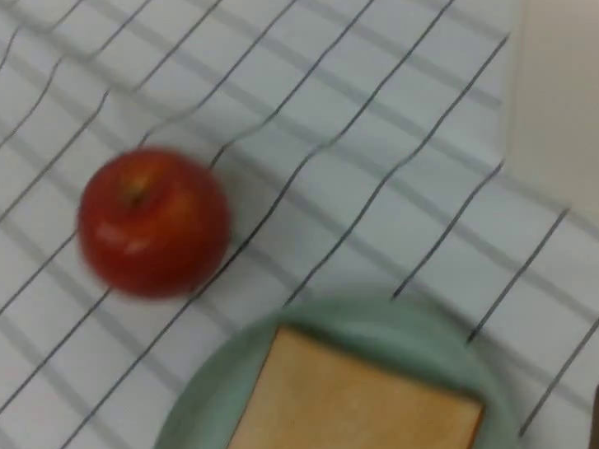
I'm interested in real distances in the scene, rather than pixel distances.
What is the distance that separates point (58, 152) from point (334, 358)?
10.25 inches

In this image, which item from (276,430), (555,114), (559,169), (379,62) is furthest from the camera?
(379,62)

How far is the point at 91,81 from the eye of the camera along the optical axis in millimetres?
555

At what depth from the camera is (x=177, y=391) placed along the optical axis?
1.383 feet

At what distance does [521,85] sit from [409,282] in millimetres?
144

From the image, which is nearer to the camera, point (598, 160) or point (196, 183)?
point (598, 160)

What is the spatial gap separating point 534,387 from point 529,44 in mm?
177

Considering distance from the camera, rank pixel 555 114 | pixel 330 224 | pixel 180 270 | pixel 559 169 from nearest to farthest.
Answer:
pixel 555 114 → pixel 559 169 → pixel 180 270 → pixel 330 224

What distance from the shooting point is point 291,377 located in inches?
15.00

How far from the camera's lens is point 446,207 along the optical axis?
436 millimetres

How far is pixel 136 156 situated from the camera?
0.431m

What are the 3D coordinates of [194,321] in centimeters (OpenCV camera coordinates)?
(-6.1, 5.7, 44.0)

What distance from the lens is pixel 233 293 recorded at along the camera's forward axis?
1.451 ft

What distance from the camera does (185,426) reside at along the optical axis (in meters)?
0.403

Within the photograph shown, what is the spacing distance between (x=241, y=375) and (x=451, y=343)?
4.54 inches

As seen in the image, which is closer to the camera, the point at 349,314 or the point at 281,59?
the point at 349,314

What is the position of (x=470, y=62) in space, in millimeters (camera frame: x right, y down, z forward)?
(111, -105, 482)

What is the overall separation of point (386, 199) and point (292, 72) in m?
0.124

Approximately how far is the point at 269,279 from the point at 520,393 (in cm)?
15.7

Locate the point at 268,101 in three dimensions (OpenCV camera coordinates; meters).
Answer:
(-0.021, -0.082, 0.507)

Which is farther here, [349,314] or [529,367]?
[349,314]

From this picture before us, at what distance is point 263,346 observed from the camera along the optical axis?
41.4 centimetres

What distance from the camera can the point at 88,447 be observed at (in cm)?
41.8
